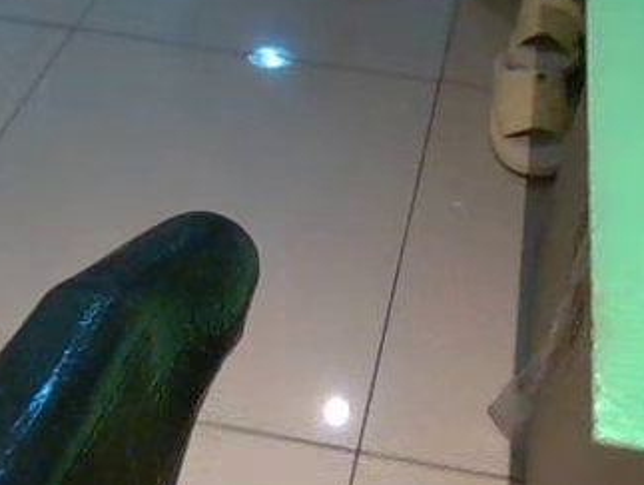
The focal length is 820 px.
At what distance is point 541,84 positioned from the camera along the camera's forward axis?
3.162ft

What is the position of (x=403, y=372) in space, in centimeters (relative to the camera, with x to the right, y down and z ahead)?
(8.7, 13.6, 85.1)

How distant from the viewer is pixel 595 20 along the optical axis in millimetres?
319

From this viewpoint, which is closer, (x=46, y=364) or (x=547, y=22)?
(x=46, y=364)

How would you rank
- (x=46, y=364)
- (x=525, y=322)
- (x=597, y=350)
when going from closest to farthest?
(x=46, y=364) → (x=597, y=350) → (x=525, y=322)

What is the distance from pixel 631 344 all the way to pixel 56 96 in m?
0.98

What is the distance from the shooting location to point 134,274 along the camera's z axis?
84mm

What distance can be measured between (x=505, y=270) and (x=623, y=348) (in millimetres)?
681

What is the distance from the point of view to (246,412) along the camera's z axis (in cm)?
84.1

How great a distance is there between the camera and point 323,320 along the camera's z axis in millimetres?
889

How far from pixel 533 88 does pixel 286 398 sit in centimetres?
47.1

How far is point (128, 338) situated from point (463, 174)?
93.1cm

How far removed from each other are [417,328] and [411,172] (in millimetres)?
212

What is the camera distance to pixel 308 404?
33.13 inches

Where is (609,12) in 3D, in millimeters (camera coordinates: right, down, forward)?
(121, -96, 322)

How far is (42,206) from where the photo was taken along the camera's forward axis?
98.9 centimetres

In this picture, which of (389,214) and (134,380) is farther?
(389,214)

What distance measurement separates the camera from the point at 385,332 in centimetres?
87.6

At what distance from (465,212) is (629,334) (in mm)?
723

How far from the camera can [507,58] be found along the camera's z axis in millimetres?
1025

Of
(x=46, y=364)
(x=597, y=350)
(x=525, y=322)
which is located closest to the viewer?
(x=46, y=364)

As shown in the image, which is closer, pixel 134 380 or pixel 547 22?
pixel 134 380

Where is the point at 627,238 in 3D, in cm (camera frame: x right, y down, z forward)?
(10.0, -0.1, 25.6)
